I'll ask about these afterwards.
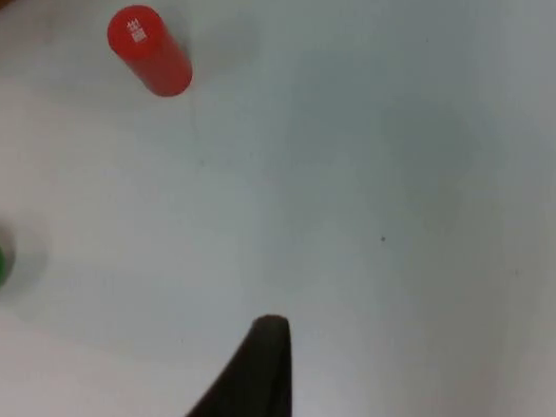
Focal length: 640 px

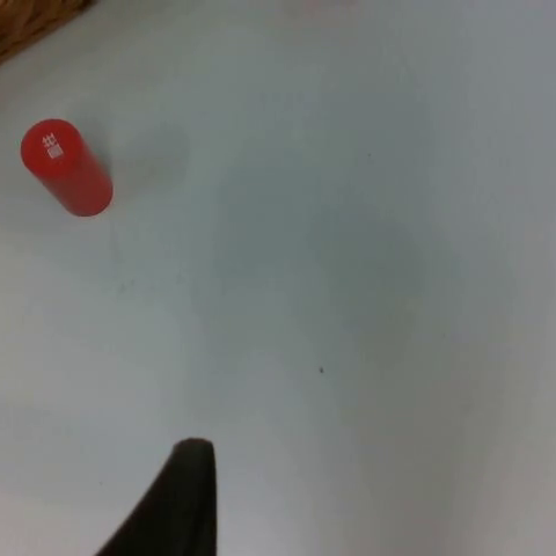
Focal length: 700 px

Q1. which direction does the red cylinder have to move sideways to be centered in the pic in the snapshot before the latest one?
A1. right

